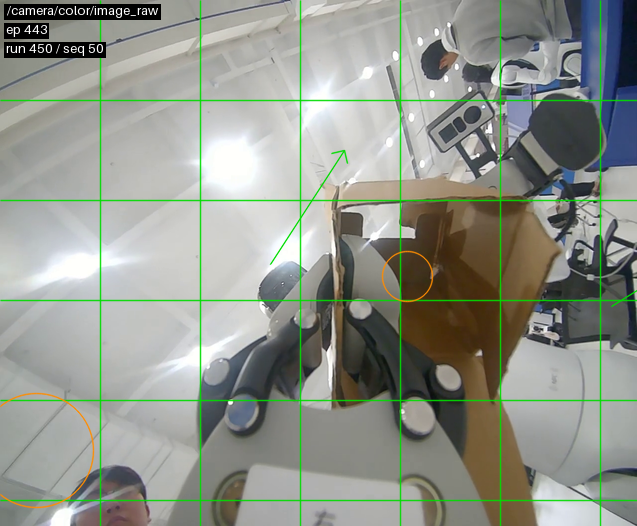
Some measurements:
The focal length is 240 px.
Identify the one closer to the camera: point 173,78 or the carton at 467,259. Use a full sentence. Between point 173,78 and the carton at 467,259, the one that comes first in depth is the carton at 467,259.
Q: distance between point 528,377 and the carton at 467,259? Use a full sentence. From point 528,377 to the carton at 467,259 it is 0.37 meters.
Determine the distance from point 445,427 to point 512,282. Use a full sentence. A straight line from point 445,427 to point 512,282 would be 0.09 meters long.
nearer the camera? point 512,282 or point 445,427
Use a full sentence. Between point 512,282 and point 445,427, the lens is nearest to point 445,427.
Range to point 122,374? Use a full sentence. In camera coordinates, point 122,374 has a depth of 3.40 meters.
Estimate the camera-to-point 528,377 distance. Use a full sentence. Relative to the camera, point 528,377 sits at a depth of 0.37 meters.
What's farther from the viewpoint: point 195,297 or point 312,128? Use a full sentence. Measured from the camera, the farther of point 195,297 and point 312,128 is point 312,128.
